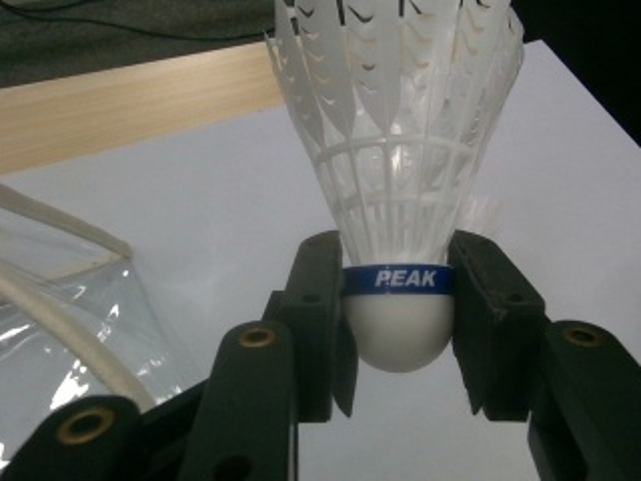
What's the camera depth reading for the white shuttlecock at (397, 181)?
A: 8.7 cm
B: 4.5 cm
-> A
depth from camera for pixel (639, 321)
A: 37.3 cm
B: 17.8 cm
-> A
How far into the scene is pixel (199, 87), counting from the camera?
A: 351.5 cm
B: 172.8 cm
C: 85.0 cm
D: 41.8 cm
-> D
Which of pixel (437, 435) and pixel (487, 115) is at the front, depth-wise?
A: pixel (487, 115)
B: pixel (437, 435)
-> A
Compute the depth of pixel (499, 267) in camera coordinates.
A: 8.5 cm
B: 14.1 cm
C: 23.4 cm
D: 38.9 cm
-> A
